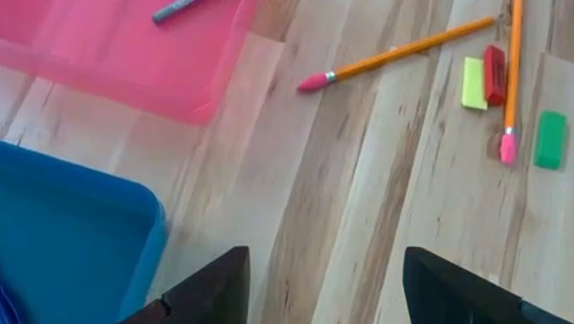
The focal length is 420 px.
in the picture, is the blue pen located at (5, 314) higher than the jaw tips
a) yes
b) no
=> b) no
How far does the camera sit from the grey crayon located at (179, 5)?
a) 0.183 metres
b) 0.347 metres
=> b) 0.347 metres
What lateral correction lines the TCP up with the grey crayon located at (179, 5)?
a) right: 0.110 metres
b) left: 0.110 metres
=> b) left: 0.110 metres
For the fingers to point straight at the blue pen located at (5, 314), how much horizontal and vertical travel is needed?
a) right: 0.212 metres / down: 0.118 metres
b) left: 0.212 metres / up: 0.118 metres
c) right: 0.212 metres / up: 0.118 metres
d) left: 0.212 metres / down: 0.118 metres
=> d) left: 0.212 metres / down: 0.118 metres
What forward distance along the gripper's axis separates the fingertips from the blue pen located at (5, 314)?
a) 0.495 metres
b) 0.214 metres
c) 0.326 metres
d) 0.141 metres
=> d) 0.141 metres
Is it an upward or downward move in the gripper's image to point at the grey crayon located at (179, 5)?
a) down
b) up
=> b) up
